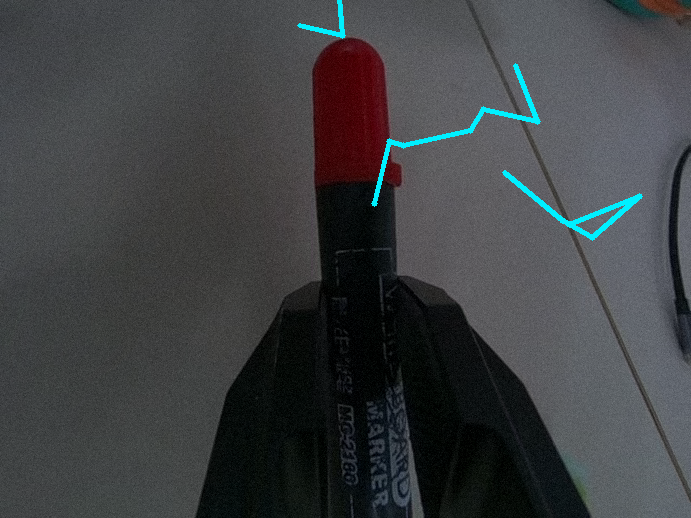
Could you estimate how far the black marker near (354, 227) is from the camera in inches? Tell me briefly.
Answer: About 3.5 inches from the camera.
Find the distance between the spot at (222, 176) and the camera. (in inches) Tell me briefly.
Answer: Estimated at 5.2 inches.
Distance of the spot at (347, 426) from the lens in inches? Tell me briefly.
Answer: Roughly 3.4 inches.
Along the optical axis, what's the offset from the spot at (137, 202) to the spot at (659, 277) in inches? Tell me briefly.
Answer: Depth difference is 4.5 inches.
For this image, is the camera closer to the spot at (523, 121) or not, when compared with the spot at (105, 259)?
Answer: No
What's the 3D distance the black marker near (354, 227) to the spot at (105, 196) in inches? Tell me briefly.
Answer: About 3.0 inches.
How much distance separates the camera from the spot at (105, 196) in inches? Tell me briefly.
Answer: 4.7 inches.
